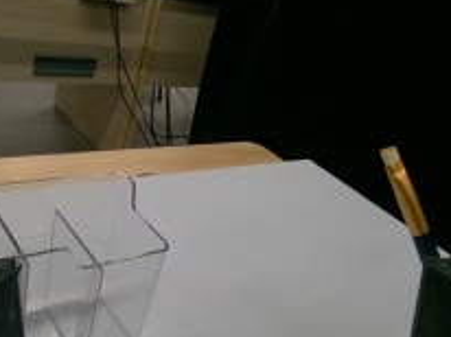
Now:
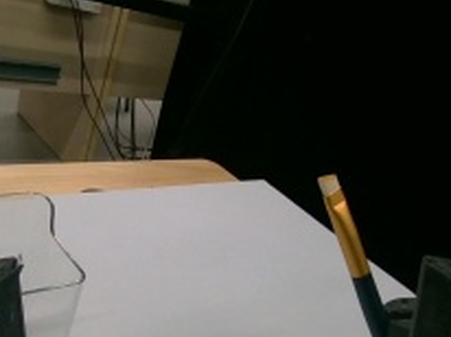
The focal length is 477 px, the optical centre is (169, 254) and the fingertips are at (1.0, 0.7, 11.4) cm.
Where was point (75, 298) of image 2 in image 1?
[158, 267]
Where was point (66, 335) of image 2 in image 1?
[149, 301]
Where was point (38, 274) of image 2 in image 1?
[122, 246]
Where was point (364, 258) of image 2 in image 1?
[423, 219]
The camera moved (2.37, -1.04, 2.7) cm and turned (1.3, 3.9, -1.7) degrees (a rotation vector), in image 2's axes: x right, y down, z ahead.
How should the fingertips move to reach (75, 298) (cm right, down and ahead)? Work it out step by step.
Match in image 1: (158, 267)
Lens distortion: small
With the camera's turn undone = (158, 267) rotated by (-1.3, -3.9, 1.7) degrees = (125, 277)
Parallax in x = 125 - 75 = 50 px
Pixels from centre = 125 - 169 = -44 px
Depth = (focal length * move right - pixels from centre * move ahead) / parallax = (477 * 2.37 - (-44) * 2.7) / 50 = (1130.49 - (-118.8)) / 50 = 1249.29 / 50 = 25.0 cm
Right of the camera = (x - centre x) * depth / focal length = (75 - 169) * 25.0 / 477 = -4.9 cm
Down from the camera = (y - centre y) * depth / focal length = (298 - 254) * 25.0 / 477 = 2.3 cm
From the fingertips = (right, down, depth) - fingertips = (-4.9, 2.3, 25.0) - (1.0, 0.7, 11.4) = (-5.9, 1.6, 13.6) cm
Between the fingers? no
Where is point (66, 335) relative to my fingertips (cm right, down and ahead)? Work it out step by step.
Match in image 1: (149, 301)
Lens distortion: small
With the camera's turn undone = (149, 301) rotated by (-1.3, -3.9, 1.7) degrees = (115, 311)
Parallax in x = 115 - 66 = 49 px
Pixels from centre = 115 - 169 = -54 px
Depth = (focal length * move right - pixels from centre * move ahead) / parallax = (477 * 2.37 - (-54) * 2.7) / 49 = (1130.49 - (-145.8)) / 49 = 1276.29 / 49 = 26.0 cm
Right of the camera = (x - centre x) * depth / focal length = (66 - 169) * 26.0 / 477 = -5.6 cm
Down from the camera = (y - centre y) * depth / focal length = (335 - 254) * 26.0 / 477 = 4.4 cm
From the fingertips = (right, down, depth) - fingertips = (-5.6, 4.4, 26.0) - (1.0, 0.7, 11.4) = (-6.6, 3.7, 14.6) cm
Between the fingers? no
